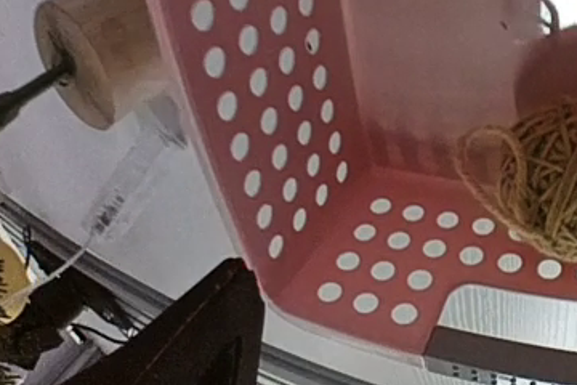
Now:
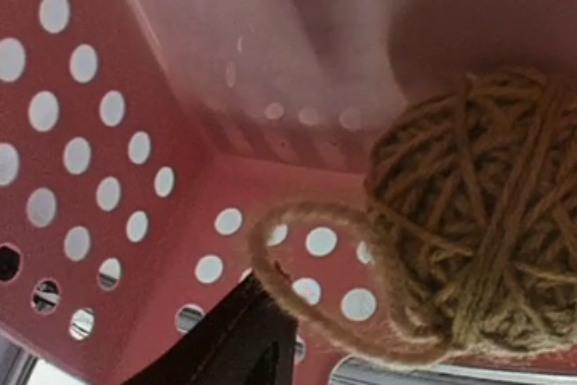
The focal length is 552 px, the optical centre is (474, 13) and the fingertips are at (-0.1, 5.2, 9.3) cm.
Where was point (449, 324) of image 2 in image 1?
[544, 219]
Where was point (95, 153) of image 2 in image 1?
[313, 134]
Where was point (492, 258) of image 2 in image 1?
[572, 173]
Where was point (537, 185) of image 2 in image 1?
out of view
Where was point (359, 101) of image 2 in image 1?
[489, 122]
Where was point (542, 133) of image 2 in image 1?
out of view
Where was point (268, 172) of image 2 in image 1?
[410, 178]
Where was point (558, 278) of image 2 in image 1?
out of view
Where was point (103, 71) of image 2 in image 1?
[328, 86]
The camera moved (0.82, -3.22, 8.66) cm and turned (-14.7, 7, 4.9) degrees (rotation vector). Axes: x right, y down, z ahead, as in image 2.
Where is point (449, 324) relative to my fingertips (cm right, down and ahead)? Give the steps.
In image 1: (544, 219)
Lens distortion: noticeable, but triangulation still works here
Corrected for the turn = (544, 219) rotated by (14.7, -7, -4.9) degrees = (484, 64)
Shift in y = 64 - 324 = -260 px
Pixels from centre = 64 - 13 = 51 px
Depth = (focal length * move down - pixels from centre * move ahead) / shift = (552 * (-3.22) - 51 * 8.66) / (-260) = (-1777.44 - 441.66) / (-260) = -2219.1 / (-260) = 8.5 cm
Right of the camera ≈ -0.4 cm
Down from the camera ≈ 5.4 cm
Offset = (right, down, depth) - fingertips = (-0.4, 5.4, 8.5) - (-0.1, 5.2, 9.3) = (-0.3, 0.2, -0.8) cm
Would closing now pinch that exact spot? yes
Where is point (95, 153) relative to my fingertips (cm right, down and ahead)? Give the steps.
In image 1: (313, 134)
Lens distortion: too large to triangulate
Depth ≈ 10.8 cm
Right of the camera ≈ -9.1 cm
Down from the camera ≈ 3.3 cm
Offset = (right, down, depth) - fingertips = (-9.1, 3.3, 10.8) - (-0.1, 5.2, 9.3) = (-9.0, -1.9, 1.5) cm
Would closing now pinch that exact spot? no
